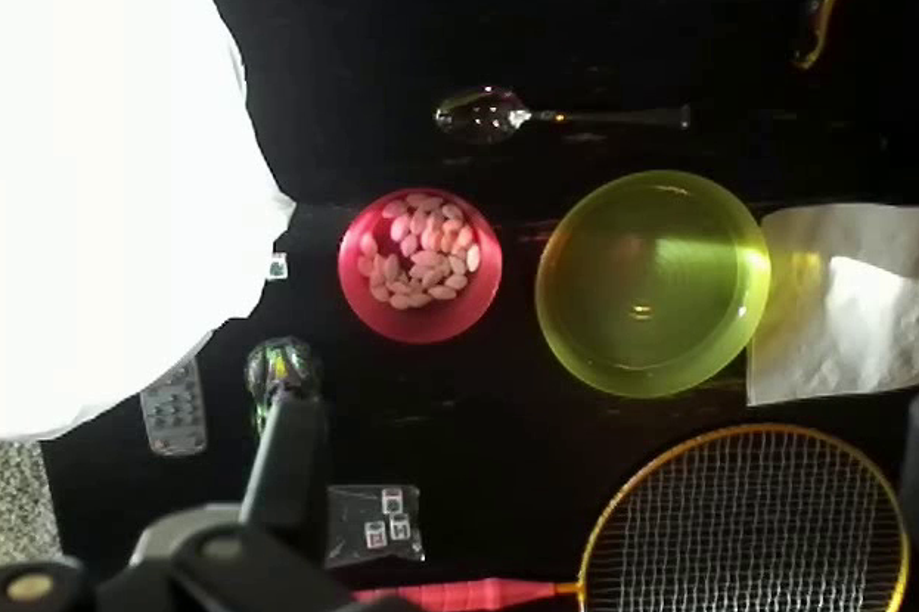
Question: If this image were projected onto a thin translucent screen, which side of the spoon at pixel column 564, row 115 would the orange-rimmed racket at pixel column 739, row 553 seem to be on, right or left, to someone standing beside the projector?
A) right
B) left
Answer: A

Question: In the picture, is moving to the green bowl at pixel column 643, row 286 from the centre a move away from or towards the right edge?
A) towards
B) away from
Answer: A

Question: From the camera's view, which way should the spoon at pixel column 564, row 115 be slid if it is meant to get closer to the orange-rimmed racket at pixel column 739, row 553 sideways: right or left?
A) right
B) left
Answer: A

